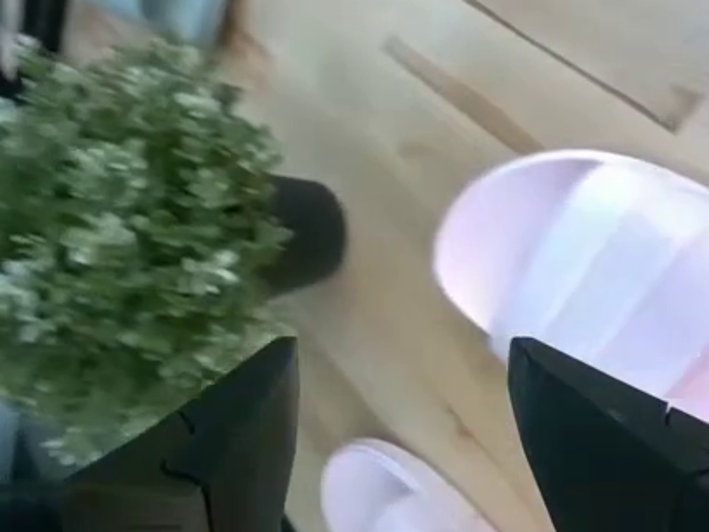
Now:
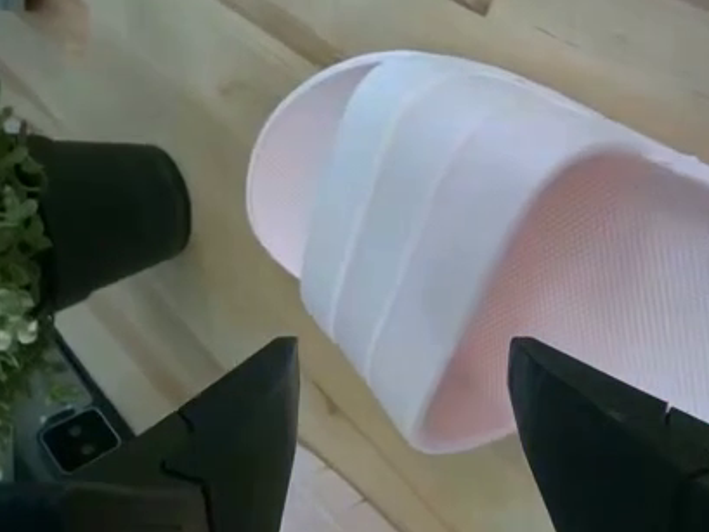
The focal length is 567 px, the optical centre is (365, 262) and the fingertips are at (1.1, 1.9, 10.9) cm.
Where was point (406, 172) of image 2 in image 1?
[626, 260]
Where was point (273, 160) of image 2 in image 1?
[466, 224]
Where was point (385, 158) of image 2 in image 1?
[606, 245]
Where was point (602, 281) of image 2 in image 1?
out of view
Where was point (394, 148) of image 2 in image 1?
[614, 238]
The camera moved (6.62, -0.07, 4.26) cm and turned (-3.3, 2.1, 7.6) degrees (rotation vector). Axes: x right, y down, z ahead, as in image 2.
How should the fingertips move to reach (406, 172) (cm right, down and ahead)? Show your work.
Match in image 1: (626, 260)
Lens distortion: small
With the camera's turn undone = (626, 260) rotated by (3.3, -2.1, -7.6) degrees = (597, 195)
Disparity in x = 597 - 406 = 191 px
Pixels from centre = 597 - 365 = 232 px
Depth = (focal length * move right - pixels from centre * move ahead) / disparity = (567 * 6.62 - 232 * 4.26) / 191 = (3753.54 - 988.32) / 191 = 2765.22 / 191 = 14.5 cm
Right of the camera = (x - centre x) * depth / focal length = (406 - 365) * 14.5 / 567 = 1.0 cm
Down from the camera = (y - centre y) * depth / focal length = (172 - 262) * 14.5 / 567 = -2.3 cm
Offset = (right, down, depth) - fingertips = (1.0, -2.3, 14.5) - (1.1, 1.9, 10.9) = (-0.1, -4.2, 3.6) cm
If I closed now, would that point be between the fingertips? no
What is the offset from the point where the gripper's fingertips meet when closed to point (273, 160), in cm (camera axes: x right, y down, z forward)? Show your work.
Match in image 1: (466, 224)
Lens distortion: small
With the camera's turn undone = (466, 224) rotated by (3.3, -2.1, -7.6) degrees = (437, 180)
Disparity in x = 437 - 273 = 164 px
Pixels from centre = 437 - 365 = 72 px
Depth = (focal length * move right - pixels from centre * move ahead) / disparity = (567 * 6.62 - 72 * 4.26) / 164 = (3753.54 - 306.72) / 164 = 3446.82 / 164 = 21.0 cm
Right of the camera = (x - centre x) * depth / focal length = (273 - 365) * 21.0 / 567 = -3.4 cm
Down from the camera = (y - centre y) * depth / focal length = (160 - 262) * 21.0 / 567 = -3.8 cm
Offset = (right, down, depth) - fingertips = (-3.4, -3.8, 21.0) - (1.1, 1.9, 10.9) = (-4.5, -5.7, 10.1) cm
If I closed now, would that point be between the fingertips? no
